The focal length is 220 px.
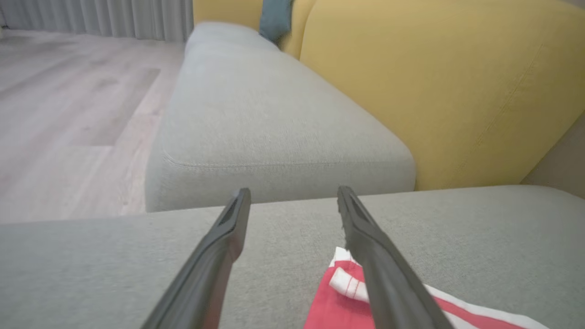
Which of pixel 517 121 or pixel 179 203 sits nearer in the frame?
pixel 179 203

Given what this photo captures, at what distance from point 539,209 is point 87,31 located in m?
3.936

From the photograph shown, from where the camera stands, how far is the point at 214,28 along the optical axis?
63.86 inches

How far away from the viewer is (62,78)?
1332 millimetres

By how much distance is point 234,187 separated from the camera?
360 mm

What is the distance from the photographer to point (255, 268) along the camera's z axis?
0.181 m

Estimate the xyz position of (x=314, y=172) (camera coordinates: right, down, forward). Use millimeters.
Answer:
(39, -3, 404)

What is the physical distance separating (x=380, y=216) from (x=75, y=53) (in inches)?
106.56

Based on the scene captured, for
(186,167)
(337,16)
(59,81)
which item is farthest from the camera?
(59,81)

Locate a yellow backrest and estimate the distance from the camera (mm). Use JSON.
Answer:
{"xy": [439, 91], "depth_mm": 496}

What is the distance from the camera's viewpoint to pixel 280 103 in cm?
51.4

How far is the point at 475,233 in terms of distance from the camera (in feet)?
0.831

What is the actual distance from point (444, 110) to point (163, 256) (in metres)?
0.577

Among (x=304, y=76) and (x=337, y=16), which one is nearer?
(x=304, y=76)

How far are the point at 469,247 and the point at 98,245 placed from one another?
35.6 centimetres

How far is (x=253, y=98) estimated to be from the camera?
1.691 ft

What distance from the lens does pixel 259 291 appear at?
0.165 meters

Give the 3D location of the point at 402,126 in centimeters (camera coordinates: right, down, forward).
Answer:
(29.3, -12.8, 59.1)
